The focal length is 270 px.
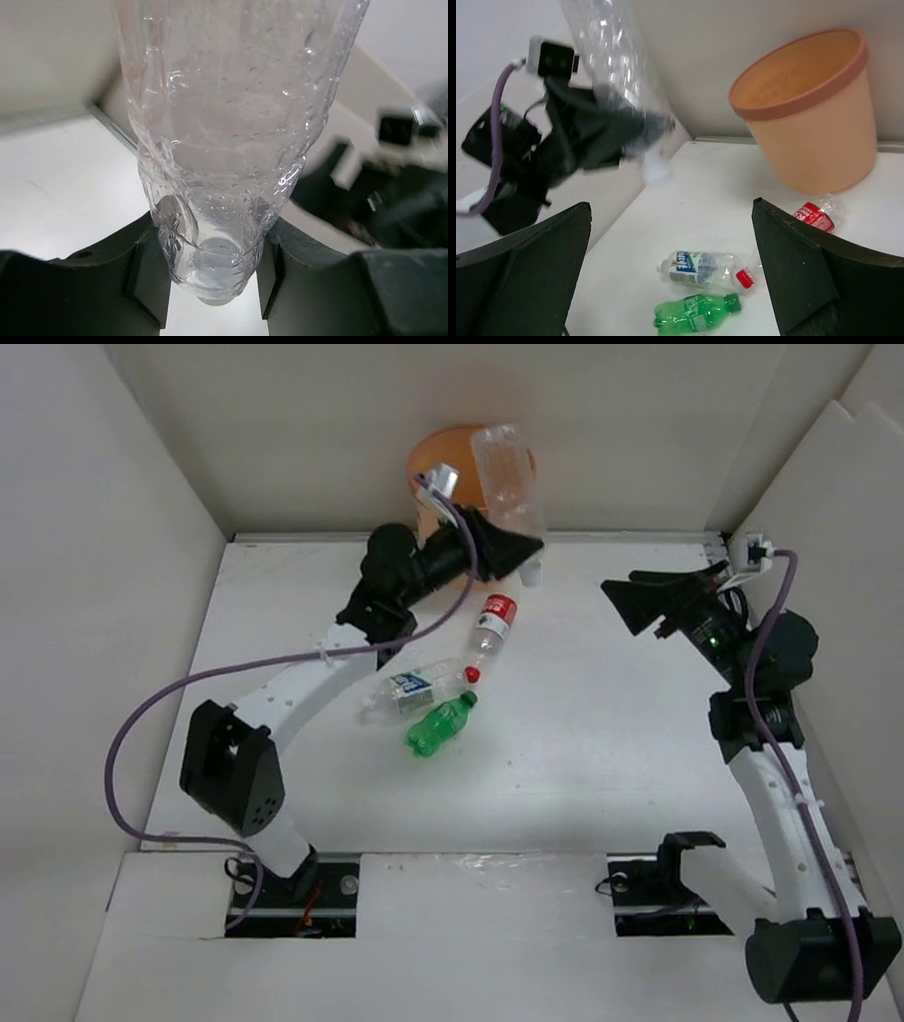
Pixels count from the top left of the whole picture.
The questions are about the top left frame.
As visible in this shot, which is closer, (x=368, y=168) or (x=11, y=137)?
(x=368, y=168)

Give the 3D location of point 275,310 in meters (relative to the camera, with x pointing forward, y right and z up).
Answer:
(0.082, 0.015, -0.042)

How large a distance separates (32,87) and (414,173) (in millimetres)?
701

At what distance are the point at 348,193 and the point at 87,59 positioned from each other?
0.66 metres

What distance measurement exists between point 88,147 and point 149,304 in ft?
2.05

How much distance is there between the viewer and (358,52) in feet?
1.86

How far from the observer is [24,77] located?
549 millimetres

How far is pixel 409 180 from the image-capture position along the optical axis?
0.823ft

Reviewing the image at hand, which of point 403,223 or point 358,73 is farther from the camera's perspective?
point 358,73

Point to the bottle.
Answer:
(232,140)

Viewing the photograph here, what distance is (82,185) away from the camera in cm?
55.7

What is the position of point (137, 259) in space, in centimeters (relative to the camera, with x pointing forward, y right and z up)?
(8.2, -2.7, -2.6)

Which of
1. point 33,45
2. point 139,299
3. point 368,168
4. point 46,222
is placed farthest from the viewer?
point 33,45

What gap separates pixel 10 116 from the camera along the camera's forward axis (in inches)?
21.80

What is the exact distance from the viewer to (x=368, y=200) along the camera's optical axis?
286mm

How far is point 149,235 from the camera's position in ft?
0.31

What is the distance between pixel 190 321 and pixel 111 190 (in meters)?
0.31

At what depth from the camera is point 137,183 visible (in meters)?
0.66
